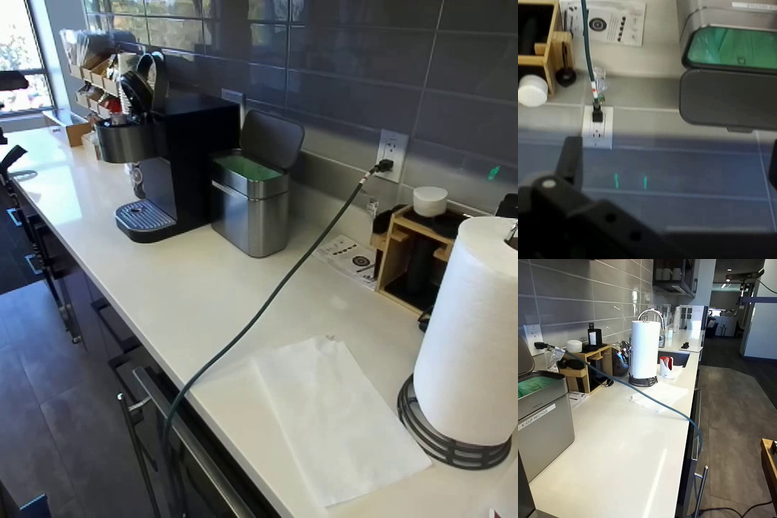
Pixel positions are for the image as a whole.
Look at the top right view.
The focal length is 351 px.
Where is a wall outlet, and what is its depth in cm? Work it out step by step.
Position in the image: (598, 131)
Edges: (582, 126), (612, 128)
Size in pixels = √((612 - 582)² + (128 - 126)²) = 30 px
Real size ≈ 6.8 cm
Distance = focal length · real size / size in pixels = 351 · 6.8 / 30 = 79.6 cm
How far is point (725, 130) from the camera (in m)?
0.796
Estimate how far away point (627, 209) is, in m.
0.685
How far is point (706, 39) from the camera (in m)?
0.625
